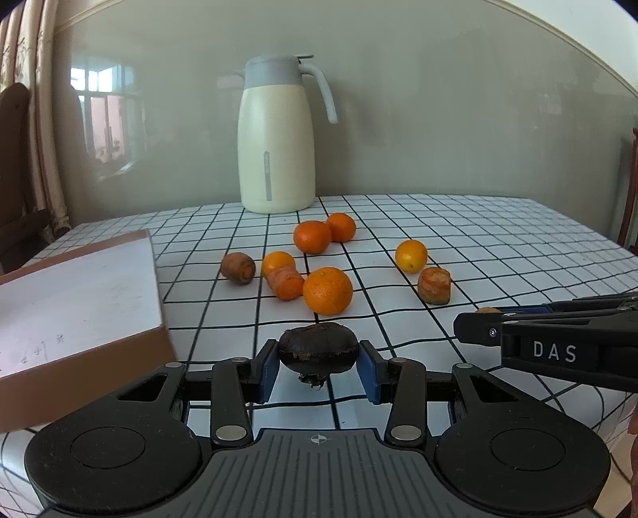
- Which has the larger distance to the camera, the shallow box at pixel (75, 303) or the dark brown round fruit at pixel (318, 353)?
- The shallow box.
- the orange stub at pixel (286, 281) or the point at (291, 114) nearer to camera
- The orange stub at pixel (286, 281) is nearer.
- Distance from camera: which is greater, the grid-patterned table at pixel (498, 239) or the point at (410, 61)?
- The point at (410, 61), by depth.
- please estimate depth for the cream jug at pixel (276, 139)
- Maybe 42 cm.
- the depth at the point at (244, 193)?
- That's 48 cm.
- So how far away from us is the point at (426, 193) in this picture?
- Roughly 63 cm.
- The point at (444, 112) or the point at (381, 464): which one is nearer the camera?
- The point at (381, 464) is the nearer one.
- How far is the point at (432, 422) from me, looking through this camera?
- Depth: 14 cm.
